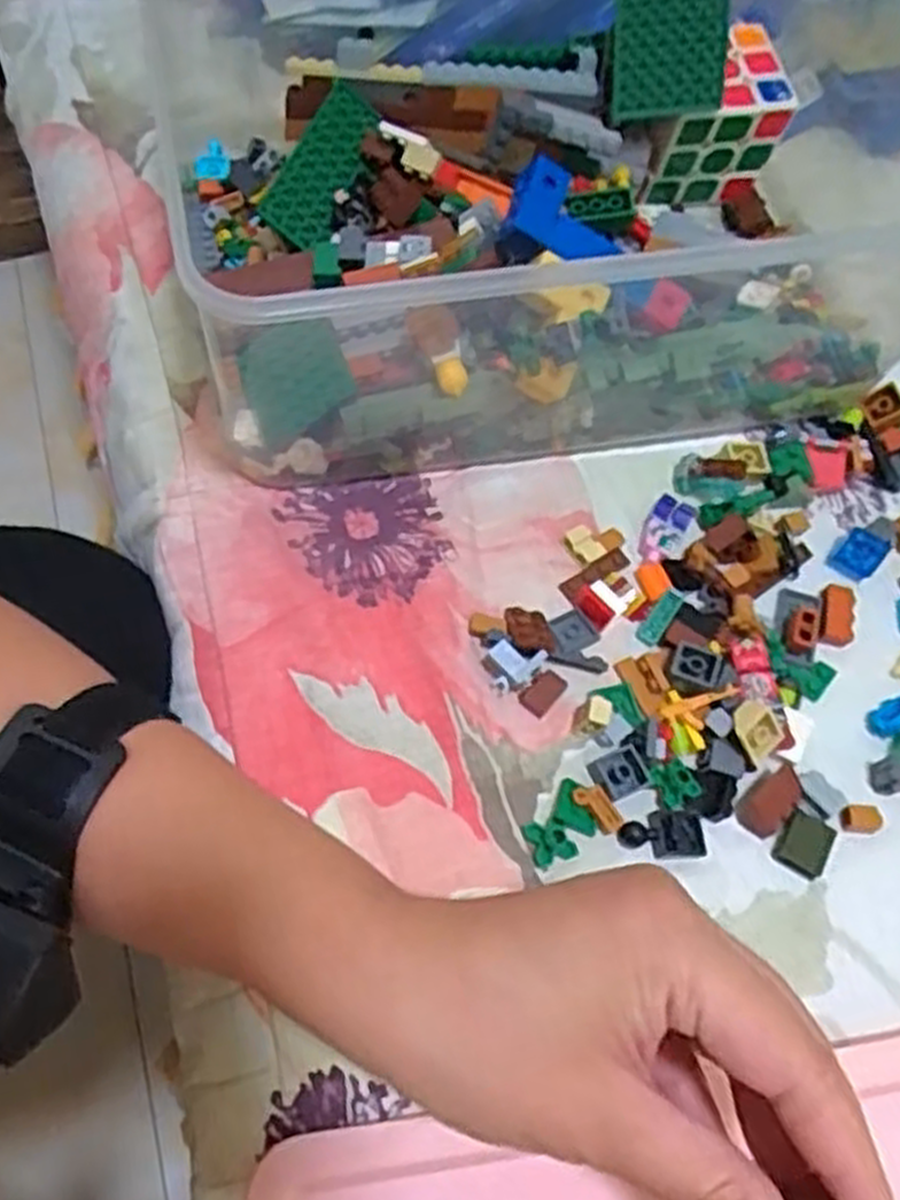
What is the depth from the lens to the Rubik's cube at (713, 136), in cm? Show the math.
Opposite edges: (769, 34), (640, 204)
Physical span parallel to the image plane ≈ 10.5 cm
Span in the image = √((769 − 640)² + (204 − 34)²) = 213 px
Focal length ≈ 910 px
Distance = focal length × physical span ÷ span in the image = 910 × 10.5 ÷ 213 = 44.9 cm
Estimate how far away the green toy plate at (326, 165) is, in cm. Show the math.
Opposite edges: (367, 103), (282, 239)
Physical span parallel to the image plane ≈ 7.5 cm
Span in the image = √((367 − 282)² + (239 − 103)²) = 160 px
Distance = focal length × physical span ÷ span in the image = 910 × 7.5 ÷ 160 = 42.7 cm
